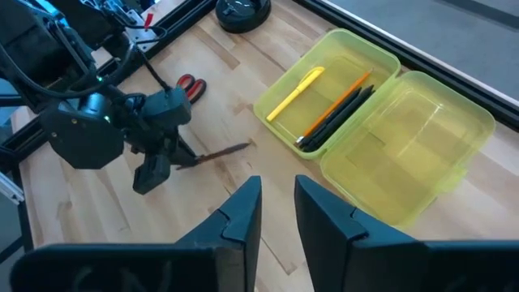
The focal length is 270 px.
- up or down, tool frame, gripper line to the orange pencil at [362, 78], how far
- Up 0.4 cm.
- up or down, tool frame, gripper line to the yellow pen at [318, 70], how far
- Up 1.4 cm.
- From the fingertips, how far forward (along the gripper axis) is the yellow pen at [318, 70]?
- 39.1 cm.
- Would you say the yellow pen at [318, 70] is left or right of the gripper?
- Right.
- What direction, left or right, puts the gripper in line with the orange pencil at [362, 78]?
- Right.
